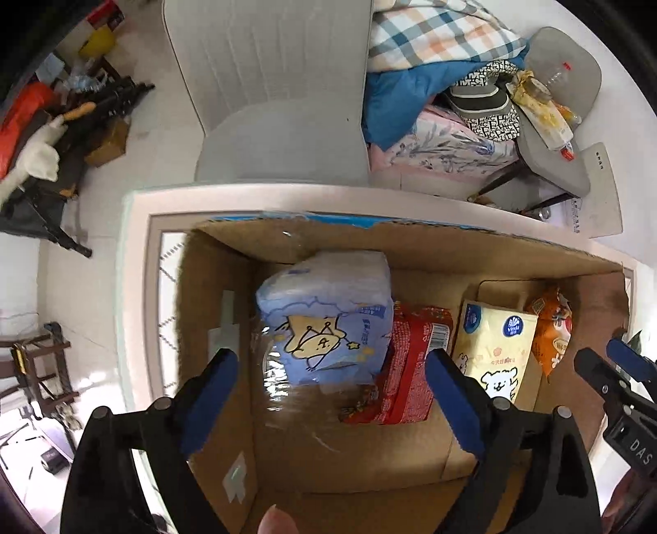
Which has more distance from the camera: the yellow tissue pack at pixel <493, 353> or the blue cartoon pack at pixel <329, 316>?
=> The yellow tissue pack.
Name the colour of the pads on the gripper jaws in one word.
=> Blue
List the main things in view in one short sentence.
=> There is an open cardboard box holding several colourful packs, grey chairs, a pile of folded fabrics, a shoe and black gripper jaws with blue pads.
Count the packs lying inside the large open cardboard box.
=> Four packs
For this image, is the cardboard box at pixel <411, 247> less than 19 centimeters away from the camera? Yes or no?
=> Yes.
